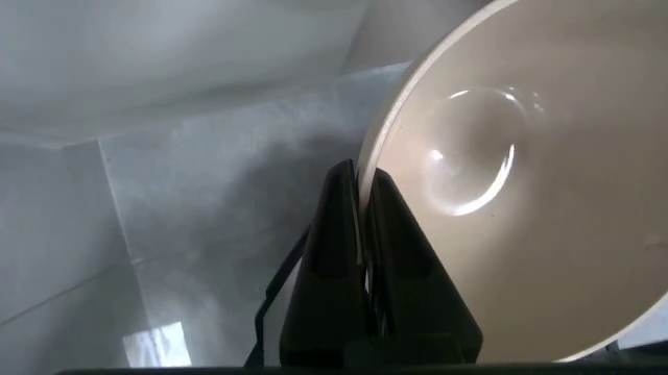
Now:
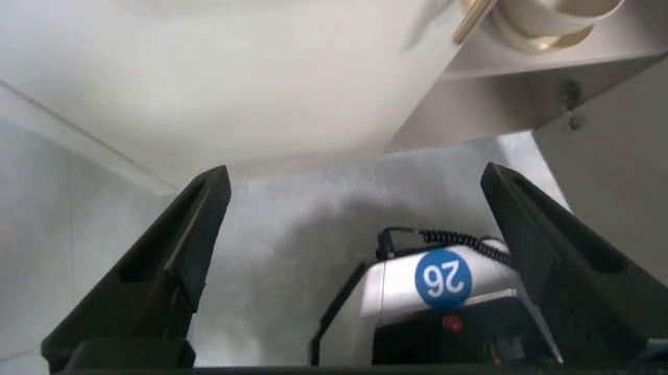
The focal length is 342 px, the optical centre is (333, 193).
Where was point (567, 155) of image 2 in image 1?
hidden
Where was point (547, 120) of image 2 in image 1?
hidden
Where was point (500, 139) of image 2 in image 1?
hidden
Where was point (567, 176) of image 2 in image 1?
hidden
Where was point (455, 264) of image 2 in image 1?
hidden
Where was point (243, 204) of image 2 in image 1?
[178, 147]
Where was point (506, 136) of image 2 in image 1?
hidden
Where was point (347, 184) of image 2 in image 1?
[305, 115]
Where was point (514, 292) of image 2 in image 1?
hidden
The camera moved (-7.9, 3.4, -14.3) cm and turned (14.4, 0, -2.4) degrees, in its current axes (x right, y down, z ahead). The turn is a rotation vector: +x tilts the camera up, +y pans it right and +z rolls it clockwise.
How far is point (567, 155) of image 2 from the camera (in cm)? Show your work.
Match in image 1: hidden, so can't triangulate
Depth by eye ≈ 72.5 cm
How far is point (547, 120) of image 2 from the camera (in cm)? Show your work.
Match in image 1: hidden, so can't triangulate
Depth by eye ≈ 73.3 cm
